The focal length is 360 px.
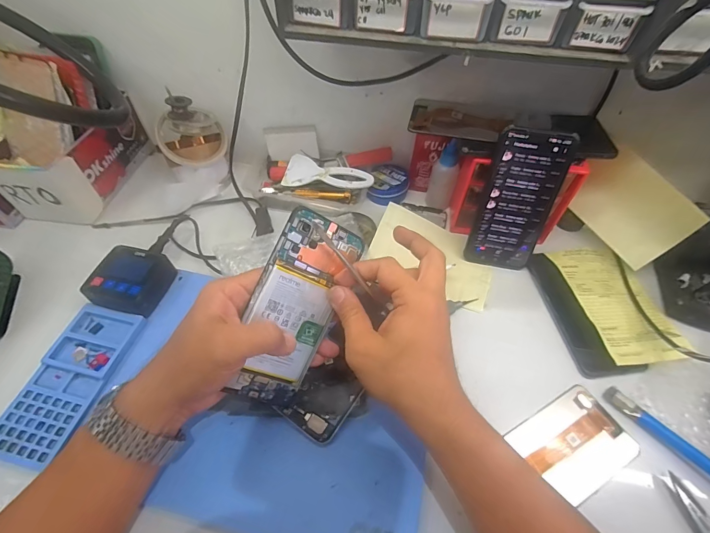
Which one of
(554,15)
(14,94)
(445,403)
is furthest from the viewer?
(14,94)

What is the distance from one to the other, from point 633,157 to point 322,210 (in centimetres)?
37.6

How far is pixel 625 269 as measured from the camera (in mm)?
449

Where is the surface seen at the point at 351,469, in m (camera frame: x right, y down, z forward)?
(-0.003, 0.174, 0.312)

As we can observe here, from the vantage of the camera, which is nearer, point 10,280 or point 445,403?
point 445,403

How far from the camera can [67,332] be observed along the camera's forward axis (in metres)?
0.369

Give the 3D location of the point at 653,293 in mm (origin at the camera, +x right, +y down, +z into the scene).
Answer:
(360, 32, 438)

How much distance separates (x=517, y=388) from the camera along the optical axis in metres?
0.366

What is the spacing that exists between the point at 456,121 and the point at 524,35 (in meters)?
0.129

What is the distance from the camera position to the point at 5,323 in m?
0.389

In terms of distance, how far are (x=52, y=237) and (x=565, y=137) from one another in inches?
24.25

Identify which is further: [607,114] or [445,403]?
[607,114]

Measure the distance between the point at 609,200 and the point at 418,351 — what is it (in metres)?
0.369

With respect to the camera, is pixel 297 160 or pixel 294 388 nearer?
pixel 294 388

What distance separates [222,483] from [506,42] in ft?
1.418

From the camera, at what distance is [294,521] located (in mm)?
292

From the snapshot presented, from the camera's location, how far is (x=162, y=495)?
30.0 centimetres

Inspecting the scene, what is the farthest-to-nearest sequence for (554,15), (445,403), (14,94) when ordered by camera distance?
(14,94) → (554,15) → (445,403)

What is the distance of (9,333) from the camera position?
0.389m

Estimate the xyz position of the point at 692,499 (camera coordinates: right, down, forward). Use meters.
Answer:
(0.279, 0.193, 0.300)

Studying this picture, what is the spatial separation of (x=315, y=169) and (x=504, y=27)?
28.7 centimetres

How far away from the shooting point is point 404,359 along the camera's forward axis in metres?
0.252

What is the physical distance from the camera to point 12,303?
40.4 cm
